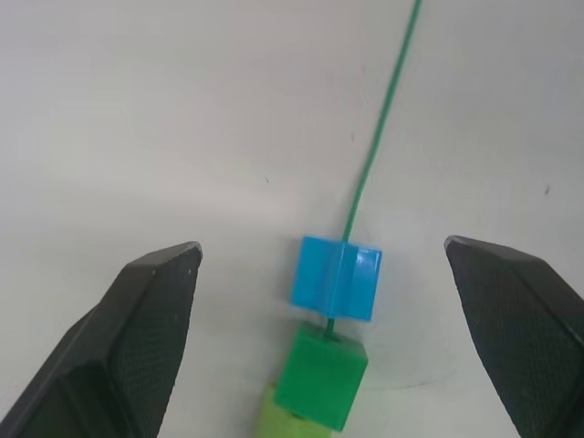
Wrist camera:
estimated depth of the green block @ [317, 388]: 131 millimeters.
width across the green block @ [317, 388]: 27 millimeters.
the blue block @ [338, 273] camera depth: 135 millimeters.
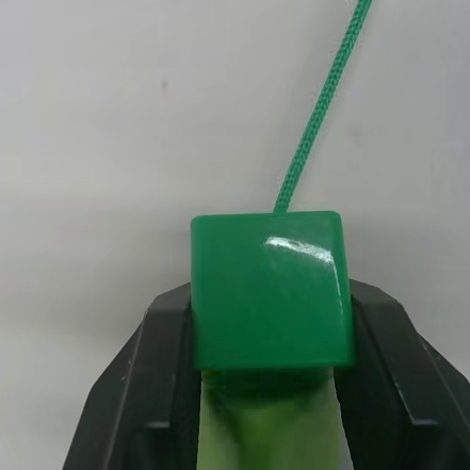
estimated depth of the green block: 74 millimeters.
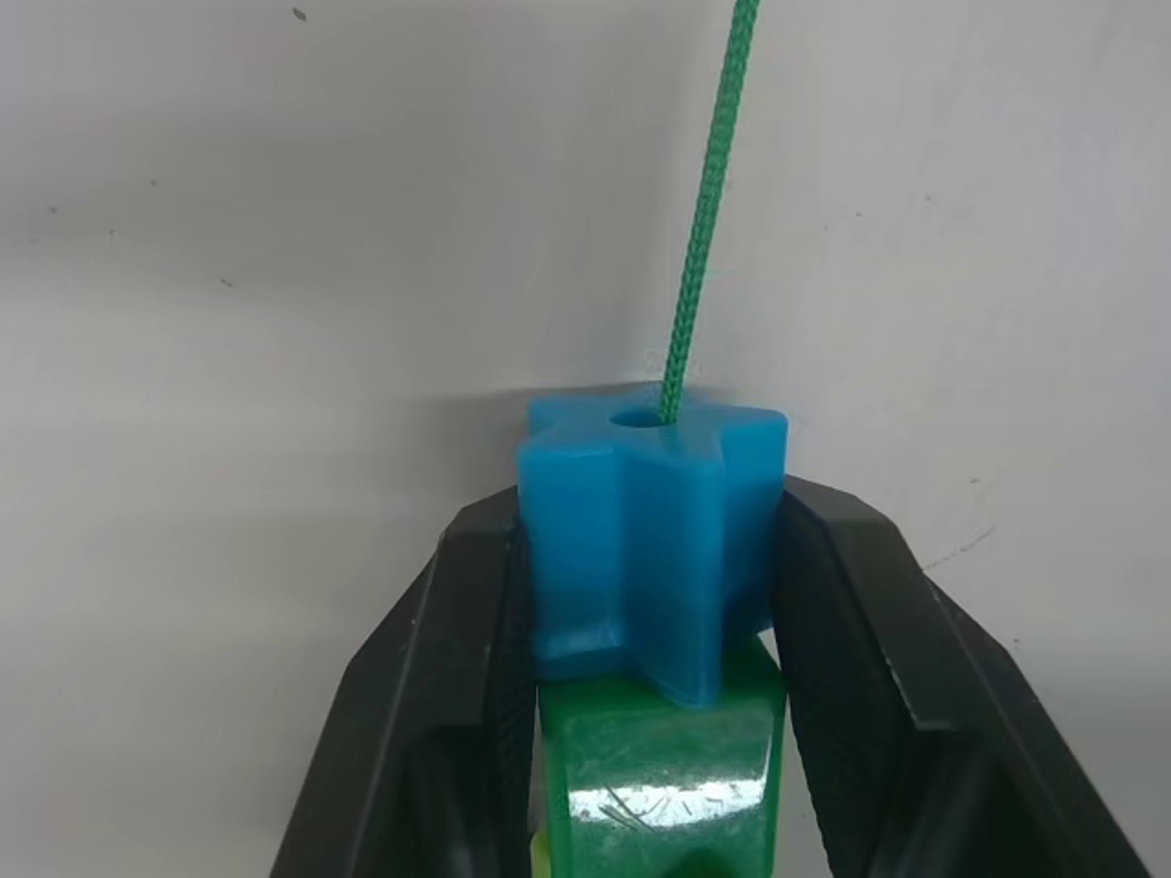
estimated depth of the blue block @ [648, 520]: 77 millimeters.
